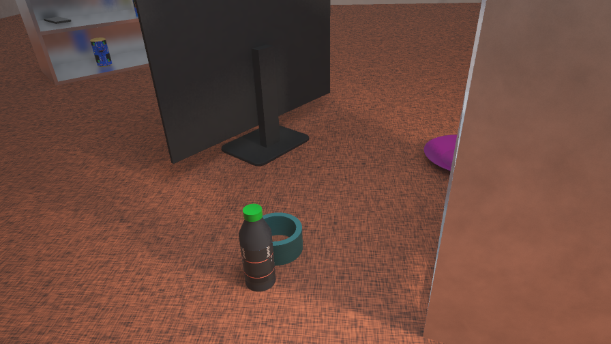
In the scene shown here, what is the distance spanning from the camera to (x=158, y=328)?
61.7 centimetres

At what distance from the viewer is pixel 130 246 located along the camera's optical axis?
2.575 feet

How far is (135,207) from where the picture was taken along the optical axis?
35.41 inches

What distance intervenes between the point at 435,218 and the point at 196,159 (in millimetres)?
642

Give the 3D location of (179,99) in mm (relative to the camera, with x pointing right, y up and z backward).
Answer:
(-279, 161, -882)

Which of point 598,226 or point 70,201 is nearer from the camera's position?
point 598,226

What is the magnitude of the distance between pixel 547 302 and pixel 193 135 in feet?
2.507

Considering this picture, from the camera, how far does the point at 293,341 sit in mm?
591

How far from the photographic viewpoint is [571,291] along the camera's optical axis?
1.524 feet

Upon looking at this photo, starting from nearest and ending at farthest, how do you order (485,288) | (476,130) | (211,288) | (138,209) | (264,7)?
(476,130)
(485,288)
(211,288)
(138,209)
(264,7)

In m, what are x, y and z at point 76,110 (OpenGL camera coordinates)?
(-0.824, 0.220, -1.432)

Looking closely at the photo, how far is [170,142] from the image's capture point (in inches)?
35.40

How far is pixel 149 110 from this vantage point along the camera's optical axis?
55.61 inches

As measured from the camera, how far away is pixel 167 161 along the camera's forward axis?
1.085 meters

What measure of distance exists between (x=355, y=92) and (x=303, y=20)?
18.58 inches

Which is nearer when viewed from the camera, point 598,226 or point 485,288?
point 598,226

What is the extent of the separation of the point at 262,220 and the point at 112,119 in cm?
96.5
